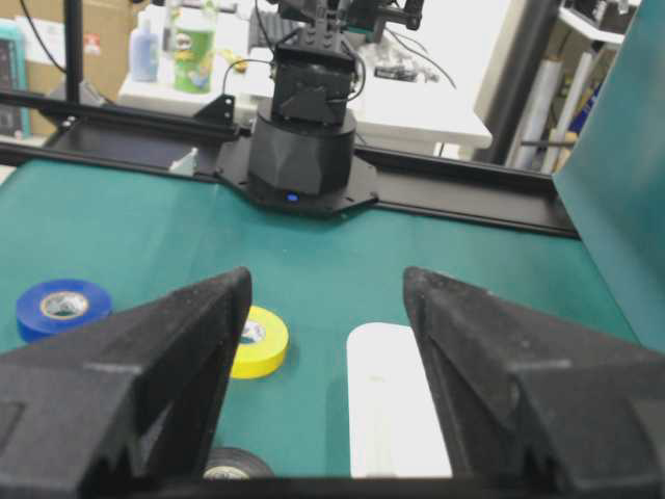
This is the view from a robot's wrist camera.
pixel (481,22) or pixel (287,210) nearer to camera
pixel (287,210)
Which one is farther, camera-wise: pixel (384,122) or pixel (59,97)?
pixel (384,122)
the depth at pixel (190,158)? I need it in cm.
approximately 85.4 cm
